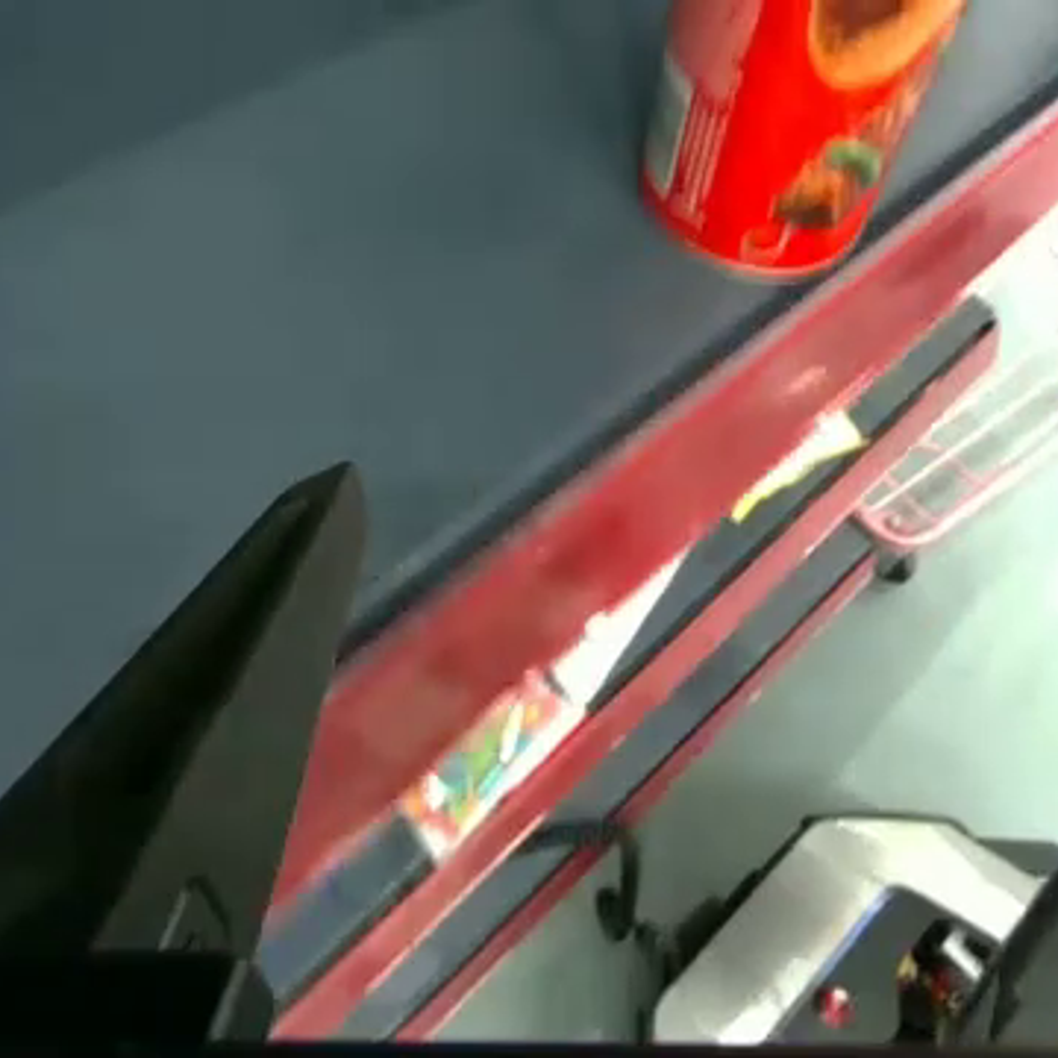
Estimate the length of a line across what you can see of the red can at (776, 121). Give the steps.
Actual size ≈ 5.9 cm
Endpoints: (660, 100), (894, 144)
Size in the image = sqrt((894 - 660)^2 + (144 - 100)^2) = 238 px
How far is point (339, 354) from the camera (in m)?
0.230
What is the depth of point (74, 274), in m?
0.229
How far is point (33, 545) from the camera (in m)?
0.199
